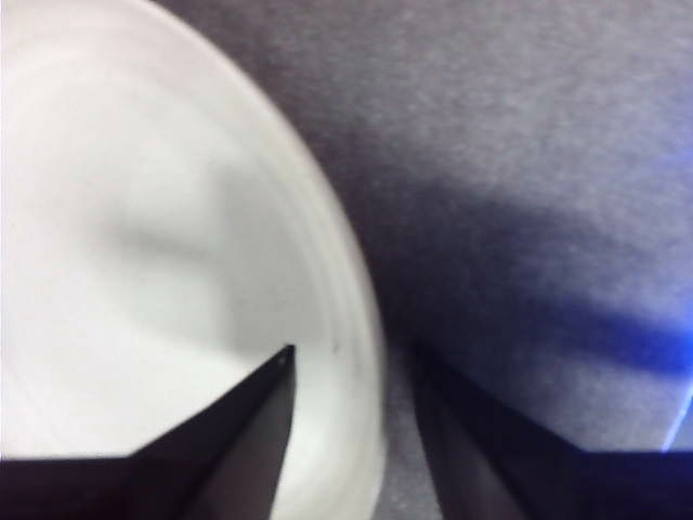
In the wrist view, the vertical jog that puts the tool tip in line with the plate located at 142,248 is 2 centimeters up.
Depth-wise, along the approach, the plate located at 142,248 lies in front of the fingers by 3 centimeters.
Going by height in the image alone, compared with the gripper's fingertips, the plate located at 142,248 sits higher.
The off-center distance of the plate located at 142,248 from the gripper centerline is 7 centimeters left.
